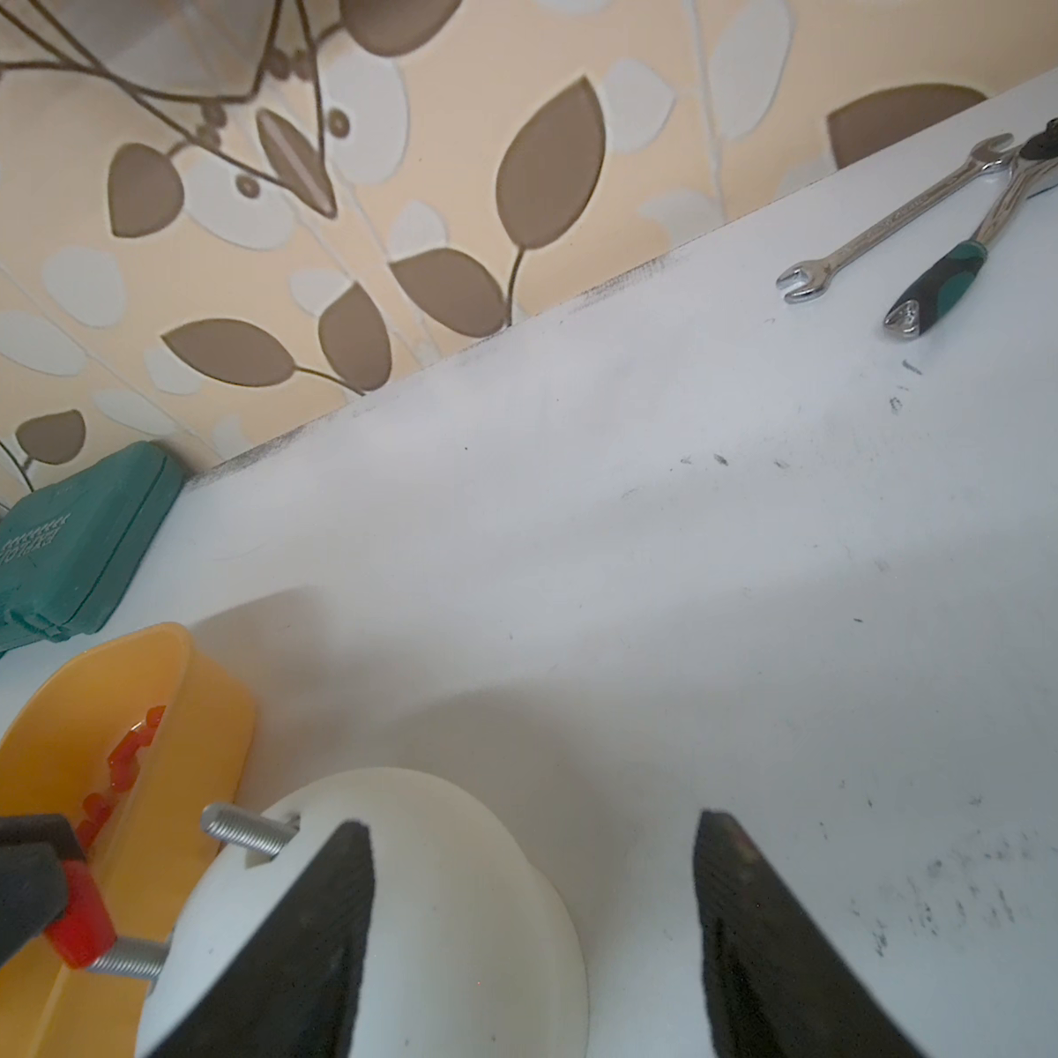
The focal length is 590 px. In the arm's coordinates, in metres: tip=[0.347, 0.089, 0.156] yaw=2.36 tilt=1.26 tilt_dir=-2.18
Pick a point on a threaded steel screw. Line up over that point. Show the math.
Threaded steel screw: pixel (126, 960)
Going straight down, the gripper lands at: (742, 989)
Offset right in the picture ≈ -0.147 m
Offset up in the picture ≈ 0.001 m
Picture right, in the arm's axes = (cos(yaw), sin(yaw)) = (cos(2.36), sin(2.36)) = (-0.710, 0.704)
Picture up, in the arm's axes = (-sin(yaw), cos(yaw)) = (-0.704, -0.710)
Move = offset right × picture right + offset up × picture up = -0.147 × (-0.710, 0.704) + 0.001 × (-0.704, -0.710) = (0.104, -0.104) m
Goal = tip + move = (0.347, 0.089) + (0.104, -0.104) = (0.451, -0.015) m
Distance to move = √(0.104² + (-0.104)²) = 0.147 m
Lined up before moving (within 0.02 m)? 0.147 ≥ 0.02, so no
